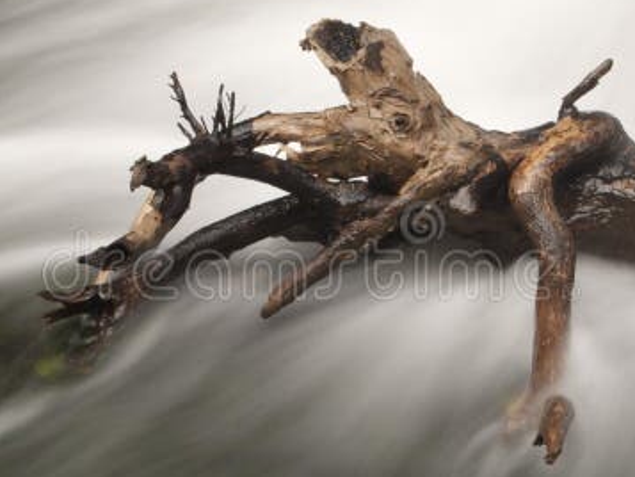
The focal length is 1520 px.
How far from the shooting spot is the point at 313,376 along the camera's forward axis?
11.5 feet

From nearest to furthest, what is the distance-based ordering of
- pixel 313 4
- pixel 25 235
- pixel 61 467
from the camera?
pixel 61 467, pixel 25 235, pixel 313 4

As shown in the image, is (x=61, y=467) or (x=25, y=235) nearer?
(x=61, y=467)

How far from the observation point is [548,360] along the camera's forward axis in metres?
3.16

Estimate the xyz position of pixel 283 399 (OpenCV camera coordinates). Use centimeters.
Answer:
(-8, 37, 345)

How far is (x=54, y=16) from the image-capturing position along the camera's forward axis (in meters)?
5.65

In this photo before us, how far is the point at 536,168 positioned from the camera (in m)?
3.32

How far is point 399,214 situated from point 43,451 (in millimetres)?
937

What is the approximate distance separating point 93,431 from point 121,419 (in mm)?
70

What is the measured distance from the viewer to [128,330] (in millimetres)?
3632

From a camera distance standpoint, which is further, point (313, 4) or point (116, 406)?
point (313, 4)

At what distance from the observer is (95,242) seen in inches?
162

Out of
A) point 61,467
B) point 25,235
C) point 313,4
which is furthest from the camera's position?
point 313,4

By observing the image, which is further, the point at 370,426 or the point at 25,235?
the point at 25,235

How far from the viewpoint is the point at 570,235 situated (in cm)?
326

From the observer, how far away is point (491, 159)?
133 inches

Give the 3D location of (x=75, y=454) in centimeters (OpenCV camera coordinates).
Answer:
(-53, 47, 331)

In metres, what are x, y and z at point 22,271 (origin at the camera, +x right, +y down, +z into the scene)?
(-0.77, 0.09, 3.98)

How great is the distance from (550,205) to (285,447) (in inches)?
30.7

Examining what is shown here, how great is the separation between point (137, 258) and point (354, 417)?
63 cm

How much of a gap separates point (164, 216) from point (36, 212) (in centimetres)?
98

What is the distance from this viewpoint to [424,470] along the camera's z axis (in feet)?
10.5

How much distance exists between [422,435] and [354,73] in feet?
2.67
